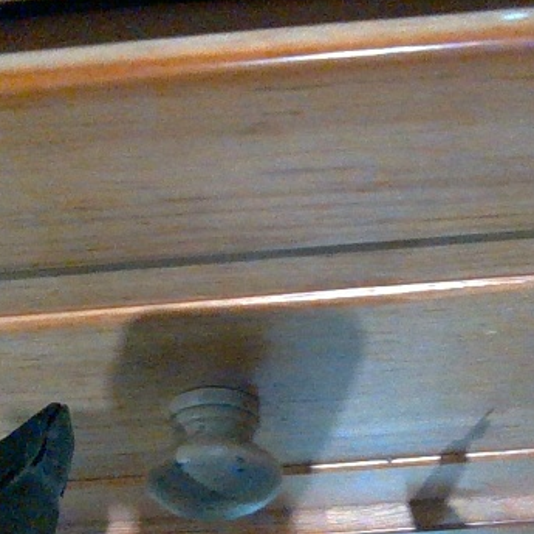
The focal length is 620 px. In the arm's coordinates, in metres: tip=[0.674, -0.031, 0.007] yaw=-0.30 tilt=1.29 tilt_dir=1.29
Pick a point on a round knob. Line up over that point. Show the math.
Round knob: pixel (217, 457)
Where the gripper would land: (315, 431)
Error right in the image ~ -0.016 m
Error up in the image ~ -0.004 m
Image right, in the arm's axes = (cos(yaw), sin(yaw)) = (cos(-0.30), sin(-0.30)) = (0.955, -0.296)
Image up, in the arm's axes = (-sin(yaw), cos(yaw)) = (0.296, 0.955)
Move = error right * image right + error up * image up = -0.016 * (0.955, -0.296) + (-0.004) * (0.296, 0.955) = (-0.016, 0.001) m
Goal = tip + move = (0.674, -0.031) + (-0.016, 0.001) = (0.658, -0.030) m
Distance to move = sqrt((-0.016)**2 + 0.001**2) = 0.016 m
Lined up to begin with (within 0.02 m)? 0.016 < 0.02, so yes
